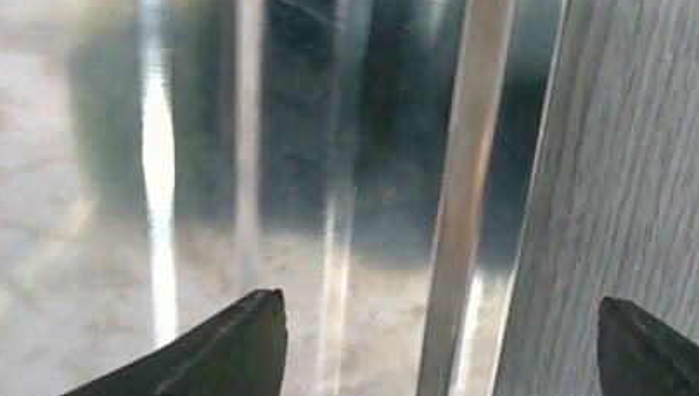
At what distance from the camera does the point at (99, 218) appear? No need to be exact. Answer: Depth: 193 millimeters.
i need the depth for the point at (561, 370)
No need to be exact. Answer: It's 184 millimeters away.
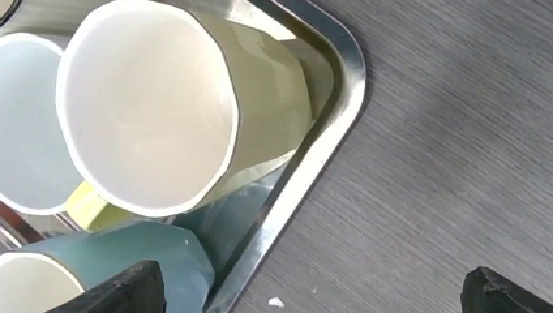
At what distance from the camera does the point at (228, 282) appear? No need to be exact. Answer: Depth: 344 millimeters.
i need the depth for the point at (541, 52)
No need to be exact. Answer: It's 261 millimeters away.
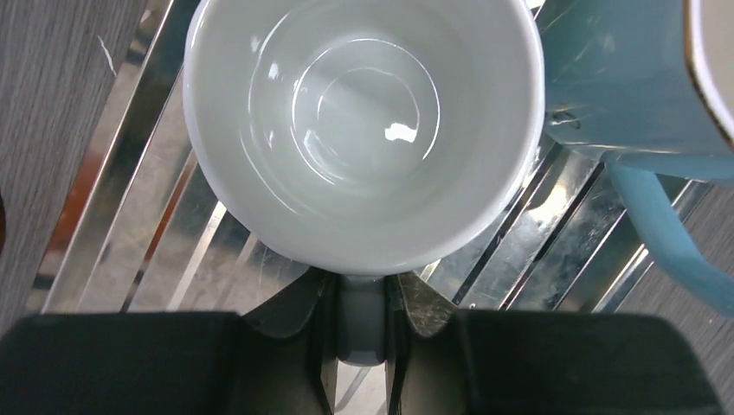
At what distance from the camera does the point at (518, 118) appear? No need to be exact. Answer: Depth: 96 millimeters.
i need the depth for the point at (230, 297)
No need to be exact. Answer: It's 196 millimeters away.
